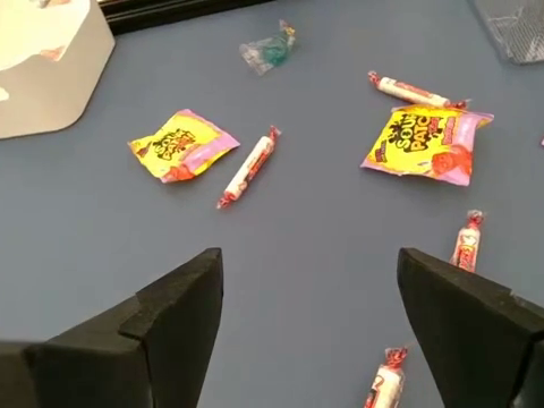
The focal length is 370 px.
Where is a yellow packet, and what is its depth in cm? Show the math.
Location: (177, 152)
Edge pixels: (147, 169), (215, 125)
Size in pixels = √((215 − 147)² + (169 − 125)²) = 81 px
Physical size ≈ 7.3 cm
Depth = focal length × physical size ÷ size in pixels = 370 × 7.3 ÷ 81 = 33.3 cm
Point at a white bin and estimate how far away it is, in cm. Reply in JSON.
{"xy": [16, 91], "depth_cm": 34.9}
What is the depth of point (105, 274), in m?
0.276
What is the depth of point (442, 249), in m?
0.237
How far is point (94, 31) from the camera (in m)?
0.432
